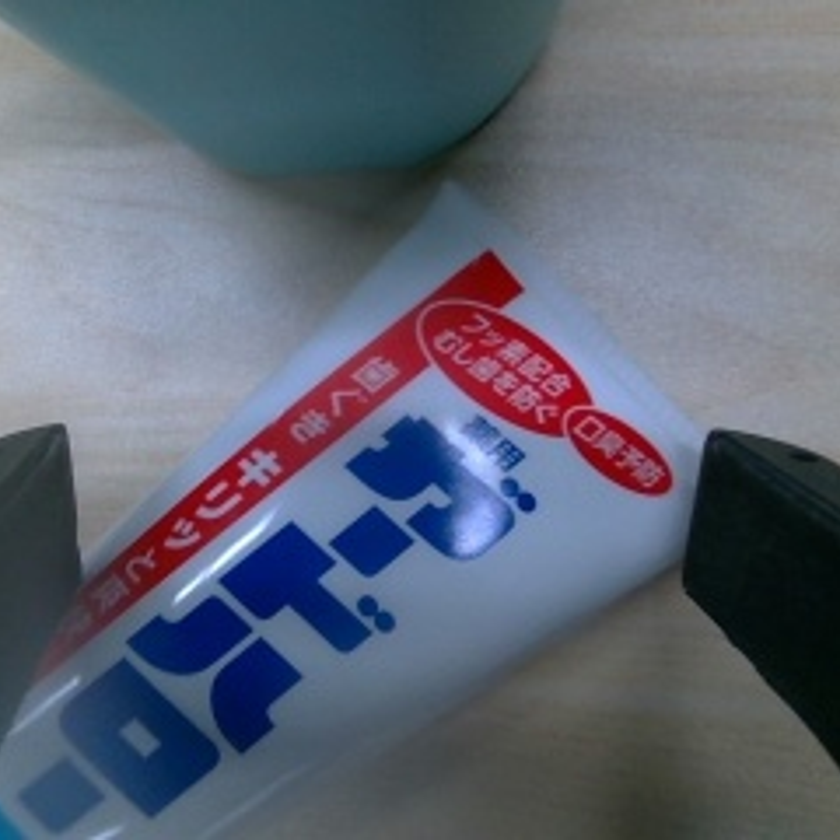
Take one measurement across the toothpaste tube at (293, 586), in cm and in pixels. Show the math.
Physical size ≈ 4.7 cm
Edge pixels: (177, 472), (430, 719)
Size in pixels = √((430 - 177)² + (719 - 472)²) = 354 px
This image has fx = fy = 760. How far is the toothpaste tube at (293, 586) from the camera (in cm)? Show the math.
Depth = focal length · physical size / size in pixels = 760 · 4.7 / 354 = 10.1 cm
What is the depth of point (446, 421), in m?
0.099
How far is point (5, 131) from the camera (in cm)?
13.5
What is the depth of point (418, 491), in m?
0.097
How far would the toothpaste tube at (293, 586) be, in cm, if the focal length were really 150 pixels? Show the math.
Depth = focal length · physical size / size in pixels = 150 · 4.7 / 354 = 2.0 cm
